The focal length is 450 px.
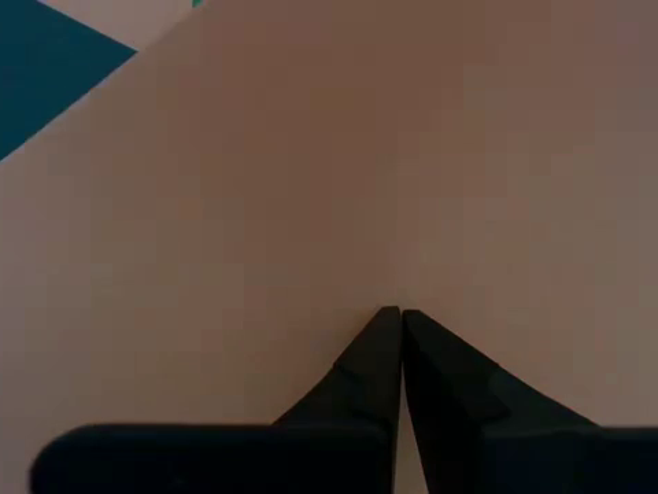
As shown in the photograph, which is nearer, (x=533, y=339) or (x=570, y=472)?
(x=570, y=472)

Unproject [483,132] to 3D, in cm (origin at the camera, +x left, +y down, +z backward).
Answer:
(-3.9, -2.9, -11.0)

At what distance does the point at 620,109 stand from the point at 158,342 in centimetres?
13.2

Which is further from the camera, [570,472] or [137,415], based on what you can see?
[137,415]

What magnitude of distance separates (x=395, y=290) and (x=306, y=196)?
30 mm

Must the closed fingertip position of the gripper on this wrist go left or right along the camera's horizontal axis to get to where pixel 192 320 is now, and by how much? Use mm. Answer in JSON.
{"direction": "left", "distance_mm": 46}

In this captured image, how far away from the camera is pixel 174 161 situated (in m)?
0.099

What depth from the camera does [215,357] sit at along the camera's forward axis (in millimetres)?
97

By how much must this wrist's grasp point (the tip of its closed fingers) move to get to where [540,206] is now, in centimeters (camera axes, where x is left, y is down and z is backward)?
(-3.7, -3.1, -0.2)

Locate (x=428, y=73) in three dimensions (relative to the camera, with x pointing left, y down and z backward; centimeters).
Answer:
(-2.5, -4.3, -10.9)

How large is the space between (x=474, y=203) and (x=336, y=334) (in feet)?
0.152

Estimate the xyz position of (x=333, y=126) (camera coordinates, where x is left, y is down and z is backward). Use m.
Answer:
(-0.001, -0.028, -0.104)

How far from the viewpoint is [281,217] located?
0.100 meters

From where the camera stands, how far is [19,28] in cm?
10.0

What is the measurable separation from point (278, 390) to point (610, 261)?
0.091 m

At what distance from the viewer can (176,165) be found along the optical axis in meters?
0.099

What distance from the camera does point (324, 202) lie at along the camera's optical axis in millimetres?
102

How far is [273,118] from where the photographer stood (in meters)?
0.102

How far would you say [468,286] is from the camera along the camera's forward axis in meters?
0.106

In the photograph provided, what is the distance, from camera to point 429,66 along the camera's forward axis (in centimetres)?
11.0

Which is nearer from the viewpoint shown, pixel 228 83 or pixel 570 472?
pixel 570 472

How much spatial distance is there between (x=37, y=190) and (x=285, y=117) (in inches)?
2.13

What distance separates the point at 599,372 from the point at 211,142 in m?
0.112

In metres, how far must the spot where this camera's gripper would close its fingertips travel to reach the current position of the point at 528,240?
0.040
